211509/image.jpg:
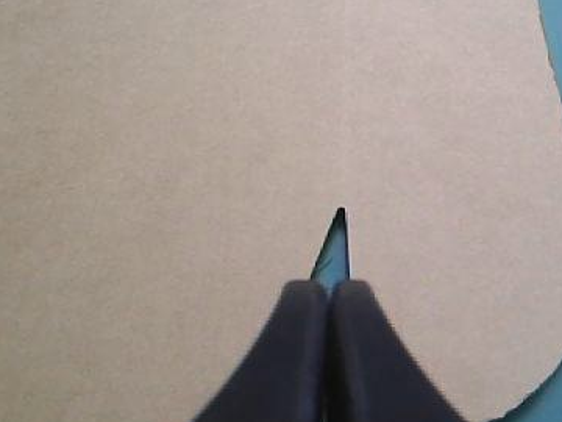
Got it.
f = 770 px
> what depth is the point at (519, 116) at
Roughly 0.344 m.
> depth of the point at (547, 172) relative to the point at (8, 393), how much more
Roughly 0.051 m.
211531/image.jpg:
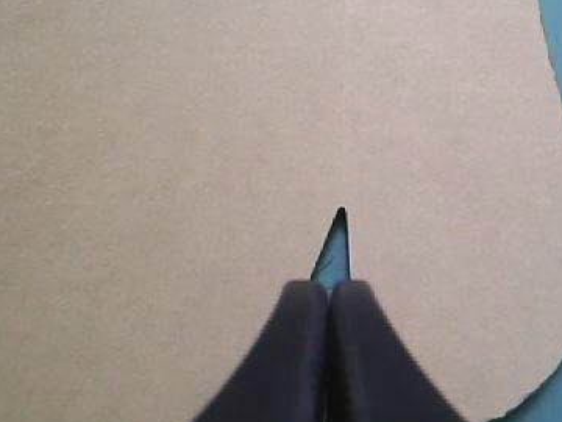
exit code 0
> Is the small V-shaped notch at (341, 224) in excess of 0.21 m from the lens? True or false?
True.
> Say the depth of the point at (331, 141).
Roughly 0.337 m.
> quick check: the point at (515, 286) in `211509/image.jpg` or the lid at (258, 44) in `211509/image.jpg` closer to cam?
The point at (515, 286) in `211509/image.jpg`.
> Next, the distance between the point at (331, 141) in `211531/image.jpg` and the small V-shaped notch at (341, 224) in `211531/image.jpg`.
Roughly 0.043 m.
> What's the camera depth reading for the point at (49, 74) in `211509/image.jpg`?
Roughly 0.359 m.
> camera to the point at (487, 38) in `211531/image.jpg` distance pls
Roughly 0.374 m.
